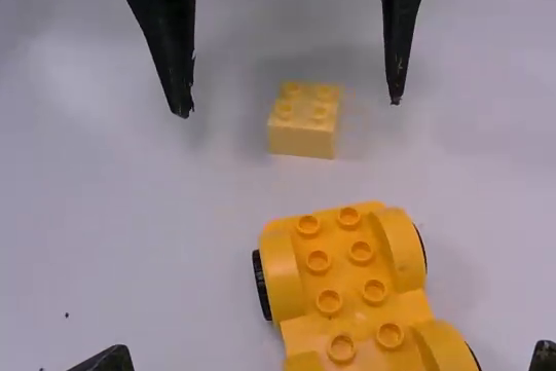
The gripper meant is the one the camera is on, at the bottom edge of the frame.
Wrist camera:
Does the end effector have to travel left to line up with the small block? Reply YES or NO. YES
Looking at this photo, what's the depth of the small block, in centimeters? I'd say 19.4cm.
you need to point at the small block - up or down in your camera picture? Up, in the camera frame.
